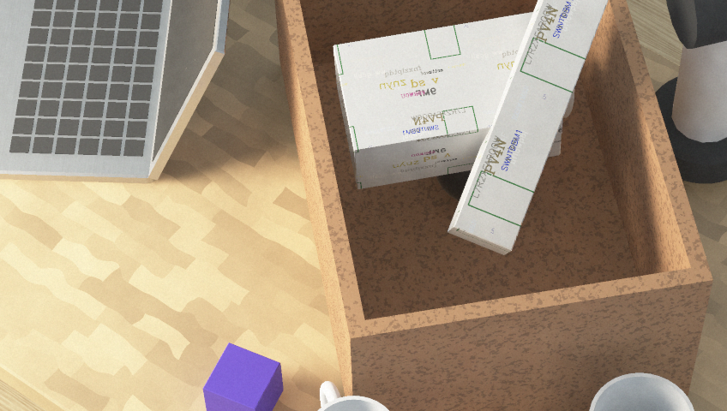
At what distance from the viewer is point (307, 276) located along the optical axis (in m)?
1.748

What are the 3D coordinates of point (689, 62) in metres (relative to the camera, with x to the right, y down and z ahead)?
(0.254, -0.111, 1.703)

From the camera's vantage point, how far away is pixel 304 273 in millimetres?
1749

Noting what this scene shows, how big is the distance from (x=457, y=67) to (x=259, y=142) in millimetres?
243

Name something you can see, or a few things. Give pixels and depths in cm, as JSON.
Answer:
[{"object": "cube", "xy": [243, 382], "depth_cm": 164.5}]

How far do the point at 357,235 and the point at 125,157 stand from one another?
8.07 inches

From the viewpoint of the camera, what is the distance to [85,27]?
6.159ft

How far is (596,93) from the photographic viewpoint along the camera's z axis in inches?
70.48

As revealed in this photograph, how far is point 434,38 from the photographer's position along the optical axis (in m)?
1.656

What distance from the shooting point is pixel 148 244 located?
1.768m

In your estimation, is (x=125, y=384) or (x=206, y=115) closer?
(x=125, y=384)

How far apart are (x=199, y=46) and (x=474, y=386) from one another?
1.138 feet

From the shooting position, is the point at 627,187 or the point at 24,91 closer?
the point at 627,187

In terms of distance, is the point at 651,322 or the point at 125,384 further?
the point at 125,384

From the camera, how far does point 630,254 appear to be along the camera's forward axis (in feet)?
5.741

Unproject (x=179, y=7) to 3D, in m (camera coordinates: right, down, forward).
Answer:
(-0.155, -0.167, 1.837)

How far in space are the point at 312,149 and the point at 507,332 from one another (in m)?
0.201

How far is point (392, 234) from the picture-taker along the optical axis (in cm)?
176.5
